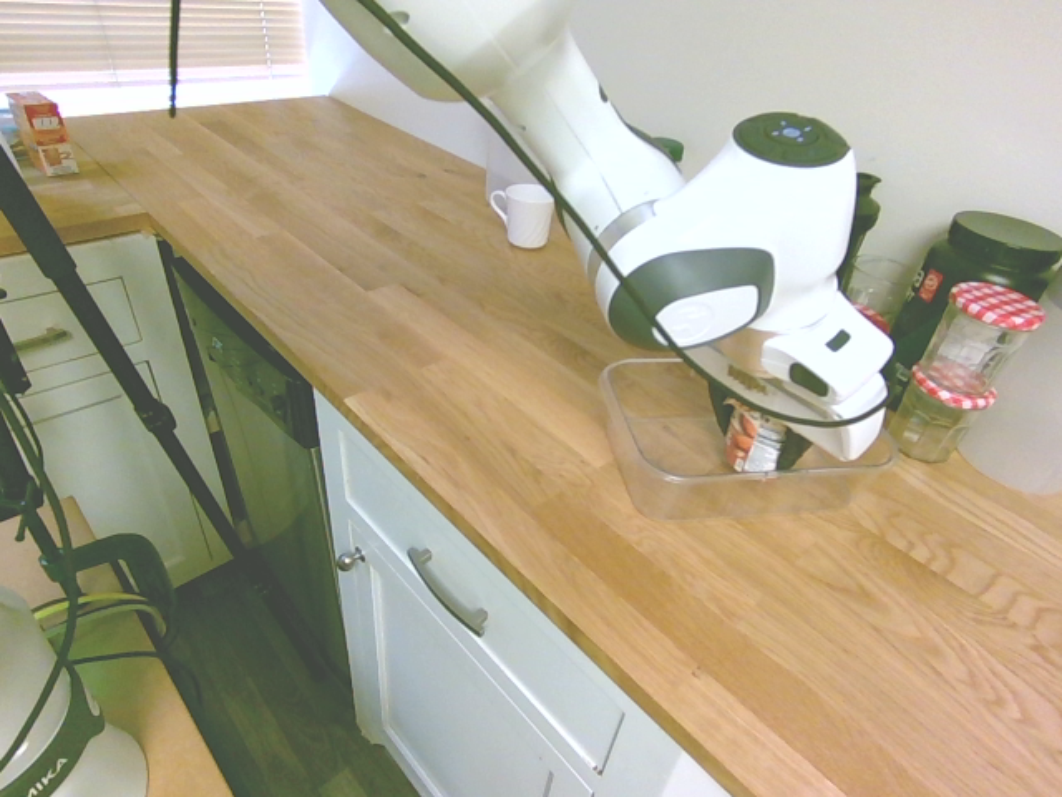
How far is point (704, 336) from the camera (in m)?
0.43
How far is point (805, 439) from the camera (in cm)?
55.7
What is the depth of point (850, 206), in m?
0.40
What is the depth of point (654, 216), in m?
0.41
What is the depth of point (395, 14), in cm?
25.4
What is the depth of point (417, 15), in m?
0.25
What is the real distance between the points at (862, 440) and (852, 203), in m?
0.19
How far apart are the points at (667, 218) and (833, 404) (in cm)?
19.3
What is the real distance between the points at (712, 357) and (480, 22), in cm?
39.0
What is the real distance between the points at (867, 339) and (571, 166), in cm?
24.5
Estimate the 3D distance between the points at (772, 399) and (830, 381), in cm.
9.2
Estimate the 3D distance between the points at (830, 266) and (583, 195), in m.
0.17
